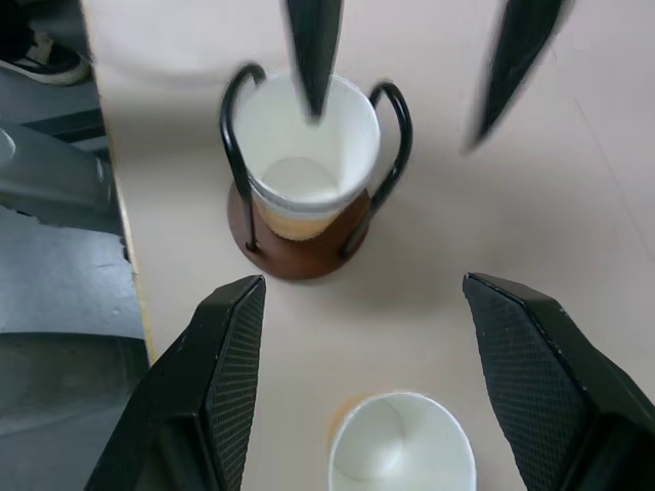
Looking through the camera, pixel x=401, y=374 is about 299 mm away.
Comparing pixel x=422, y=467 and pixel x=54, y=284, the smaller distance from the camera belongs to pixel x=422, y=467.
Of the pair pixel x=388, y=349 and pixel x=415, y=469, the one farther out is pixel x=388, y=349.
The Euclidean distance from pixel x=577, y=108 to pixel x=388, y=349 measures 285 mm.
As far as I can tell, pixel x=577, y=108 is 370 mm from the camera.
Looking through the camera, pixel x=132, y=108 is about 324 mm away.
The distance separating pixel x=132, y=108 and pixel x=401, y=374 is roughly 297 mm.
